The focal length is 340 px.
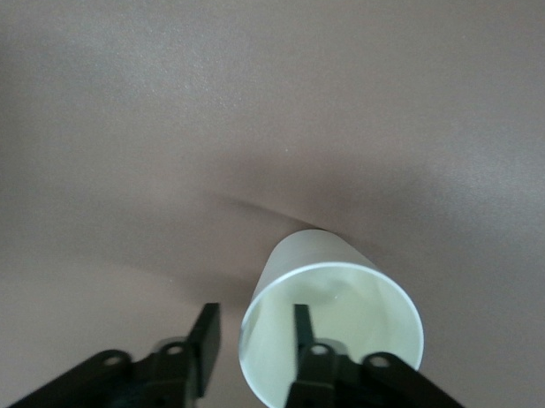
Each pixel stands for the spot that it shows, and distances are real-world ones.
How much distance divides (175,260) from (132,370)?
0.110 metres

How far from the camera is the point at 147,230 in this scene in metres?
0.217

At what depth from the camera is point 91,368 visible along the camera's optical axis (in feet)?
0.353

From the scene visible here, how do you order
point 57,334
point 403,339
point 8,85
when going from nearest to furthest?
point 403,339 < point 8,85 < point 57,334

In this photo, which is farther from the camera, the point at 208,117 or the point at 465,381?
the point at 465,381

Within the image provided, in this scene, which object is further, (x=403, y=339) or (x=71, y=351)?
(x=71, y=351)

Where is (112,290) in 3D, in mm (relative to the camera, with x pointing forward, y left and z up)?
(227, 106, -57)

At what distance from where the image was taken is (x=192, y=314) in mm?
230

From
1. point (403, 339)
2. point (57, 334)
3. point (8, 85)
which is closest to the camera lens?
point (403, 339)

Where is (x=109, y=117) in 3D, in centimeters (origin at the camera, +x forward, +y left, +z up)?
(20.3, 9.6, 5.1)

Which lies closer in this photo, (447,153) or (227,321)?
(447,153)

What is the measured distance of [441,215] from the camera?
0.701ft

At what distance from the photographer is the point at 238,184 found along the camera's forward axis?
8.28 inches

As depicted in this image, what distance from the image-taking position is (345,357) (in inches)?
4.78

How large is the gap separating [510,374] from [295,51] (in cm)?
26.3

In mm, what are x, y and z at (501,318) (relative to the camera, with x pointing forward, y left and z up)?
(229, -156, -78)

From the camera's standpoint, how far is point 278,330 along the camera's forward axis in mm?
194

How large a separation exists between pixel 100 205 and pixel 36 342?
11.2 cm

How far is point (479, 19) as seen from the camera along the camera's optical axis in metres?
0.189

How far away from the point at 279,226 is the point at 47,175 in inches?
5.77

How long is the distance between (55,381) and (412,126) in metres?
0.204

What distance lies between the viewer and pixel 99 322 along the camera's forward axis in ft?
0.761
